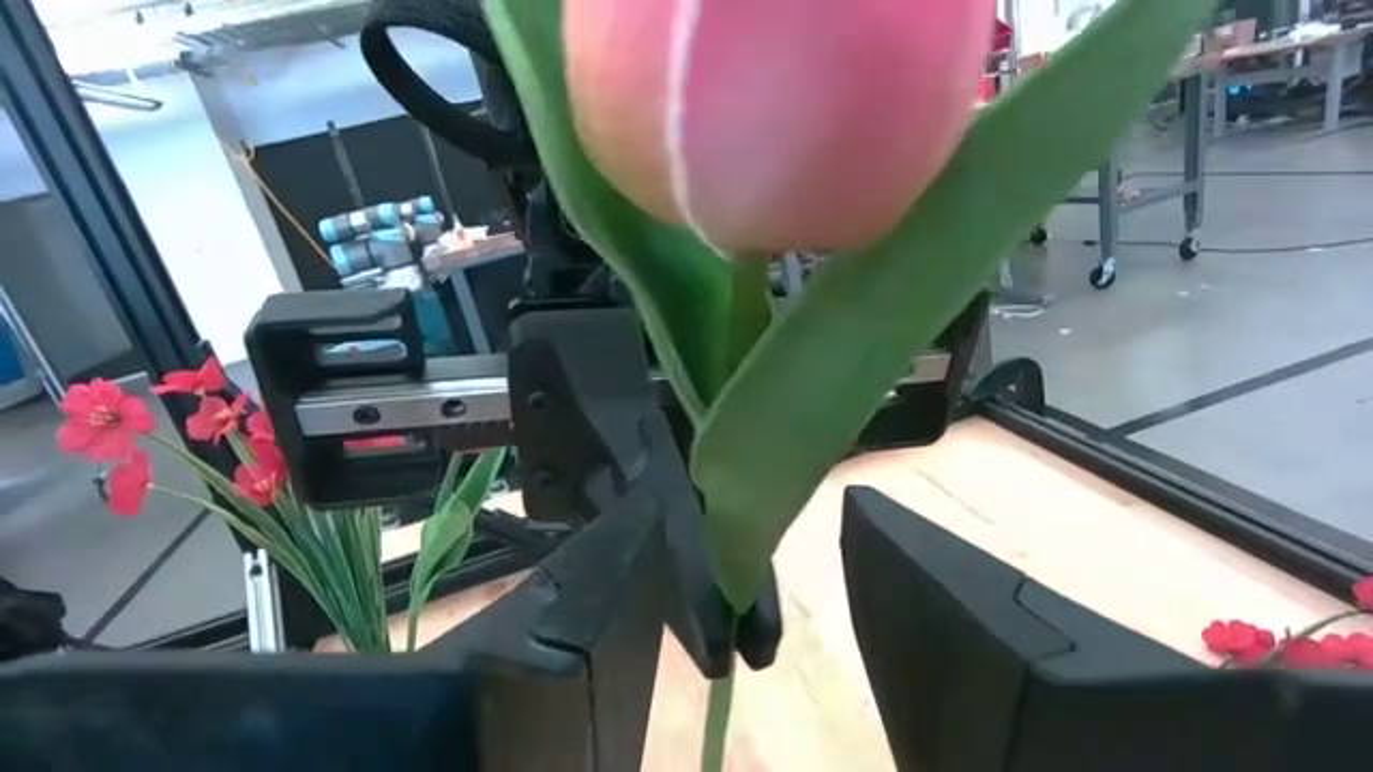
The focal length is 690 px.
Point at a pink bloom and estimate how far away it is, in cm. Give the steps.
Pixel: (108, 414)
Edges: (62, 408), (139, 432)
Size in pixels = √((139 − 62)² + (432 − 408)²) = 81 px
Physical size ≈ 3.5 cm
Depth = focal length × physical size ÷ size in pixels = 690 × 3.5 ÷ 81 = 29.8 cm
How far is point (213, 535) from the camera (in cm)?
291.9
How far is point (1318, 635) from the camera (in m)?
0.414
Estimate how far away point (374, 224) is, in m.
2.442
